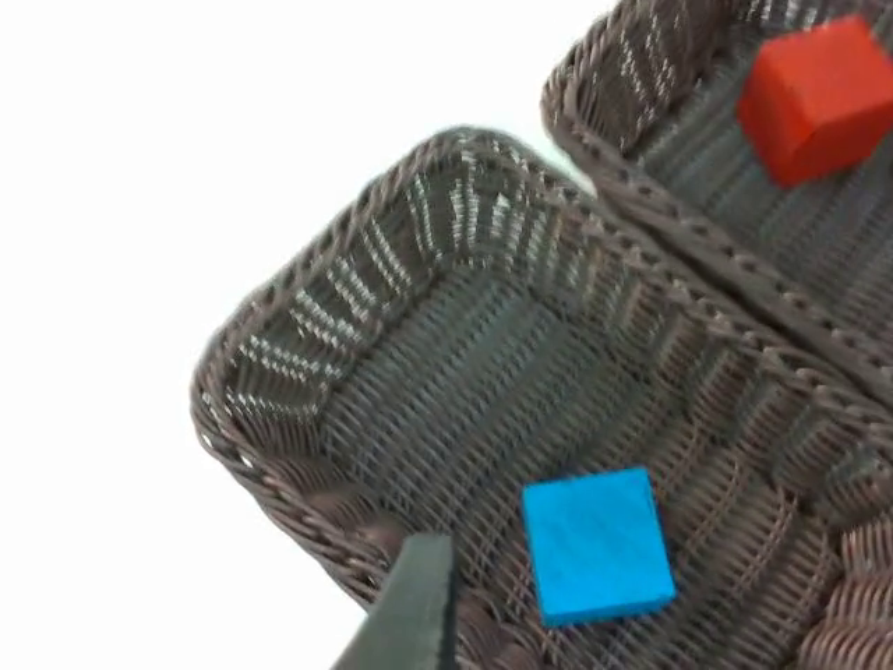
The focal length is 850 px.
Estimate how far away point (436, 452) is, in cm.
39.3
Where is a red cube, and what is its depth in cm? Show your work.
Pixel: (816, 98)
Endpoints: (798, 34), (840, 168)
Size in the image = sqrt((840 - 798)^2 + (168 - 34)^2) = 140 px
Actual size ≈ 6.9 cm
Distance from the camera = focal length * actual size / size in the image = 850 * 6.9 / 140 = 41.9 cm
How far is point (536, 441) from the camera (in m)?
0.393
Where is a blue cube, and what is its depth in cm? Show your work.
Pixel: (600, 559)
Endpoints: (532, 558), (661, 536)
Size in the image = sqrt((661 - 532)^2 + (558 - 536)^2) = 131 px
Actual size ≈ 5.0 cm
Distance from the camera = focal length * actual size / size in the image = 850 * 5.0 / 131 = 32.4 cm
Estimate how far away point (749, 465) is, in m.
0.384
